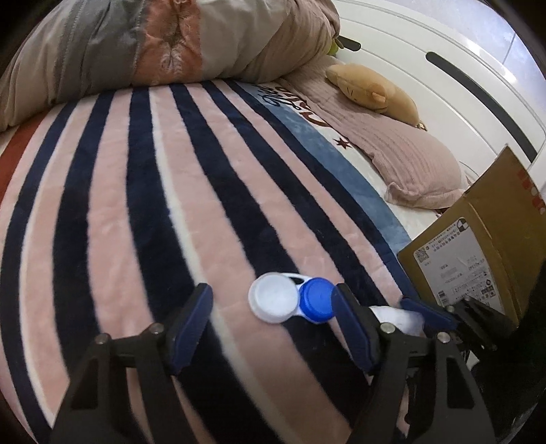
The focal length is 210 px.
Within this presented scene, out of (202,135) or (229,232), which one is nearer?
(229,232)

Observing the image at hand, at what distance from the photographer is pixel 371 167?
0.31 meters

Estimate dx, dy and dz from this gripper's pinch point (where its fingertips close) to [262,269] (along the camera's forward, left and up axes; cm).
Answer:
(0.8, 0.6, 0.9)

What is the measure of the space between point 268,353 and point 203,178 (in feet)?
0.48

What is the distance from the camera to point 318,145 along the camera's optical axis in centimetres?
29.6

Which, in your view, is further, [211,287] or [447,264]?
[447,264]

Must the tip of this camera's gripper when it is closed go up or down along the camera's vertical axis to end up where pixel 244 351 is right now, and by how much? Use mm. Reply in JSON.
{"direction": "down", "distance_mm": 33}

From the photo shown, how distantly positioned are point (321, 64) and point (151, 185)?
54.3cm

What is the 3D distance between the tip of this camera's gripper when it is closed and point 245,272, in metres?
0.02

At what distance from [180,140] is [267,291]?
17.9cm

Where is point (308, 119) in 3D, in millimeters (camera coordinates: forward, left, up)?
(353, -68, 211)

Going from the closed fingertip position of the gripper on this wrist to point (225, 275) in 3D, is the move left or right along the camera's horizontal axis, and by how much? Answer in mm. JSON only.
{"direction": "left", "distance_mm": 29}

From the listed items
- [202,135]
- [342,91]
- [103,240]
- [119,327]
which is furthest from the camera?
[342,91]

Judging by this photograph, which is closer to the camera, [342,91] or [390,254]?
[390,254]

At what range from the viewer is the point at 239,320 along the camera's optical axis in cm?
11.3

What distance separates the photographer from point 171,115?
0.22m

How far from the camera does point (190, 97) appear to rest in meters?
0.27

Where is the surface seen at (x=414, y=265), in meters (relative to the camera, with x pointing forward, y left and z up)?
(0.187, -0.154, -0.038)

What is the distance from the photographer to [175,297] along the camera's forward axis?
0.11 metres

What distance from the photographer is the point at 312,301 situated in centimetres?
12.4

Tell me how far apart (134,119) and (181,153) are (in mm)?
108

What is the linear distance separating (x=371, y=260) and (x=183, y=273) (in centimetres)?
16.4

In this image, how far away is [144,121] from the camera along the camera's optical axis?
197 millimetres

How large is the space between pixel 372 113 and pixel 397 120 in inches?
3.57

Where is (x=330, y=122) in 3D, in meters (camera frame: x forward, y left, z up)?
(0.371, -0.117, 0.219)

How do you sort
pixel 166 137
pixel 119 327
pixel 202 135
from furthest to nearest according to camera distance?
pixel 202 135 → pixel 166 137 → pixel 119 327

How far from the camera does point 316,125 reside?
0.35 meters
